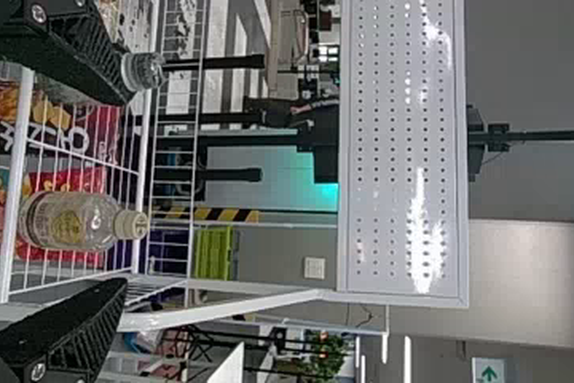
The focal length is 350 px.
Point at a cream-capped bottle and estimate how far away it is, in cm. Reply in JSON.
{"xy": [75, 221], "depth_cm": 34.2}
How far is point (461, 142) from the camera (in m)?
0.537
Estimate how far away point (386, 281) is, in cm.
52.2
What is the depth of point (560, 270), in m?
1.878
